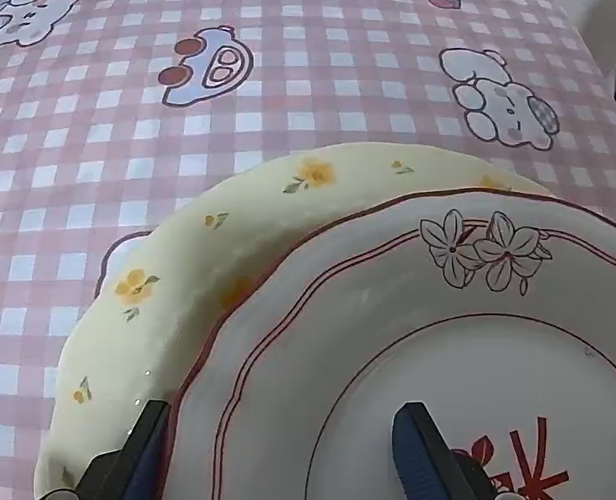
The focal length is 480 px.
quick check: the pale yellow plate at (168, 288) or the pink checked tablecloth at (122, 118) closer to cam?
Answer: the pale yellow plate
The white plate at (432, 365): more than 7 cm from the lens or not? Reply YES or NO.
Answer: YES
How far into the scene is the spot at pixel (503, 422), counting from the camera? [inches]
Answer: 4.9 in
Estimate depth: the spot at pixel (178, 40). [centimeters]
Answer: 24.3 cm
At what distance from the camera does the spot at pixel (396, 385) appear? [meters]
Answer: 0.127 m
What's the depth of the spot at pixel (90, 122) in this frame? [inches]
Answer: 8.3 in
